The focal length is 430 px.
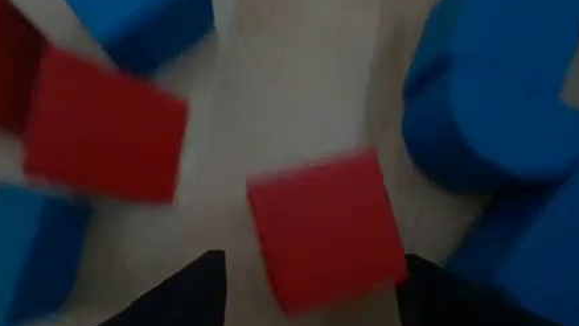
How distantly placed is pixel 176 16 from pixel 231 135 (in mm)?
35

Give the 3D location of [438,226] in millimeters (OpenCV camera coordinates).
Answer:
(43, 19, 126)

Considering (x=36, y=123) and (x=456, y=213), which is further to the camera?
(x=456, y=213)

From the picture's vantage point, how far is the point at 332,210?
0.301 feet

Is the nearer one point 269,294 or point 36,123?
point 36,123

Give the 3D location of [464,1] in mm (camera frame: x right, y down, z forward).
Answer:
(42, -38, 107)

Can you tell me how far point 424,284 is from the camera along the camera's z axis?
8.8 centimetres

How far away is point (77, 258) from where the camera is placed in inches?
4.35

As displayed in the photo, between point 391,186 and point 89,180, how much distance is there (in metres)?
0.082

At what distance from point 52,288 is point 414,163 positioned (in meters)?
0.103

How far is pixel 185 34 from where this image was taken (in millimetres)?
118

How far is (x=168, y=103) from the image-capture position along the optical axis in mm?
118

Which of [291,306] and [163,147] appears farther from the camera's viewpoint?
[163,147]

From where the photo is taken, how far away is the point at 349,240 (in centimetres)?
9.1

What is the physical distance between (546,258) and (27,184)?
0.434ft

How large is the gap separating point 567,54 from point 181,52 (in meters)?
0.099

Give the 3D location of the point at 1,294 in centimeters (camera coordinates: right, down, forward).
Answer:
(-6.2, 2.9, 8.8)

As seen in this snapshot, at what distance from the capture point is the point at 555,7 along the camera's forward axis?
0.356 feet

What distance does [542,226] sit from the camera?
9.9cm

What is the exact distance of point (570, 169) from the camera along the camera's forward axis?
0.337ft
